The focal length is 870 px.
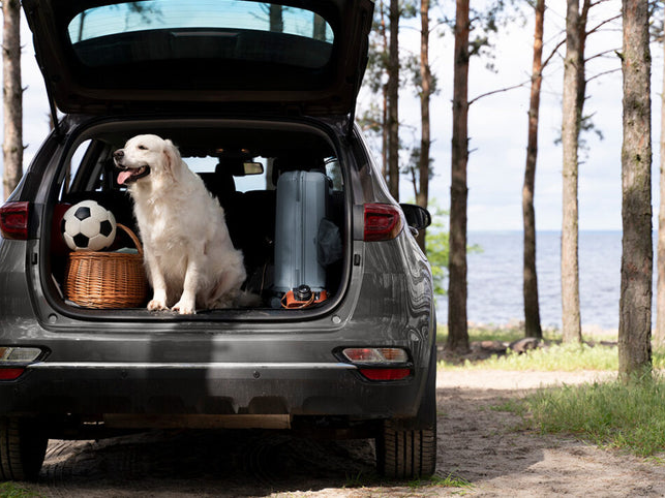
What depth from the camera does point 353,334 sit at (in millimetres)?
4043

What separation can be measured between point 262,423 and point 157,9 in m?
2.15

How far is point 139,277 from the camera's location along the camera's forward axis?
5124 mm

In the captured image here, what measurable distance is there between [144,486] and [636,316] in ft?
18.5

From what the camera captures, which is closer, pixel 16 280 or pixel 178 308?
pixel 16 280

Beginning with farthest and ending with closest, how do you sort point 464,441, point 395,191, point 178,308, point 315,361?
1. point 395,191
2. point 464,441
3. point 178,308
4. point 315,361

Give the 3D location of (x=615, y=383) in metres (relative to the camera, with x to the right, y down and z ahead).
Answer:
(2.59, 1.23, 7.98)

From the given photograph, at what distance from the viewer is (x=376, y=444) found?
4636 mm

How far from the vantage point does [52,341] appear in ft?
13.1

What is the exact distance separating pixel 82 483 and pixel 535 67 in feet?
56.8

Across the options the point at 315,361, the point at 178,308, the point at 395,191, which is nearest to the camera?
the point at 315,361

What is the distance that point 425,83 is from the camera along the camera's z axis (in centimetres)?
2298

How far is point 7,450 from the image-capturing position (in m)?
4.46

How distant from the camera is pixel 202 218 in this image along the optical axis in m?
5.22

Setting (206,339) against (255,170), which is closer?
(206,339)

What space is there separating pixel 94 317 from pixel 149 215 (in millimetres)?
1226

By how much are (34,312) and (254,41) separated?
5.89ft

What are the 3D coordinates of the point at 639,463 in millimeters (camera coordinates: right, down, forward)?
(1928, 1347, 5475)

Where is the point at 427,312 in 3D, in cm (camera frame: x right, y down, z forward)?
(47, 31, 431)

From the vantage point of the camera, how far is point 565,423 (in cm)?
672

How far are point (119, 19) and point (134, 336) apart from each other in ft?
5.47

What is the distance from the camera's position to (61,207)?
4.97 meters

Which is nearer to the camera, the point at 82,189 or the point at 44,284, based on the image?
the point at 44,284
